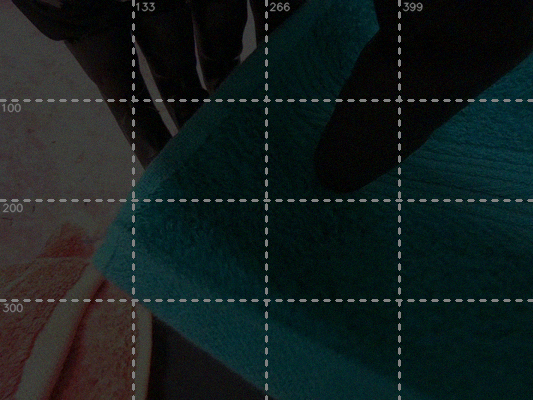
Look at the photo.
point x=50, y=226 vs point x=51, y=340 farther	Point x=50, y=226
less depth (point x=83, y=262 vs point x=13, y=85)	Point x=83, y=262
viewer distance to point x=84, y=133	49 cm
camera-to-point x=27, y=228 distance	46 cm
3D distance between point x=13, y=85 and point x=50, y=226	20 cm
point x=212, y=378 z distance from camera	15 cm
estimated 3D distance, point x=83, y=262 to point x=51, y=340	7 cm
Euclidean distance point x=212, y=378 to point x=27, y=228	44 cm
